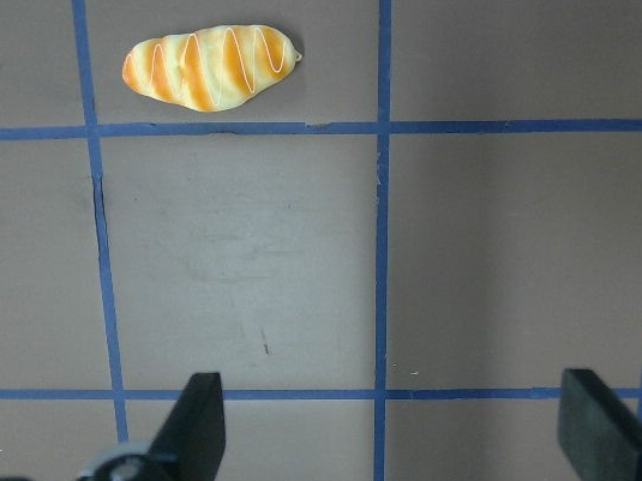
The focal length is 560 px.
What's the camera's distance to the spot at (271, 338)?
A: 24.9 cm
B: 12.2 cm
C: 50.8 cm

C

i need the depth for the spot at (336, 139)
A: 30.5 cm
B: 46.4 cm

B

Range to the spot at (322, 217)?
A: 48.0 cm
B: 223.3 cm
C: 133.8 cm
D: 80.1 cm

A

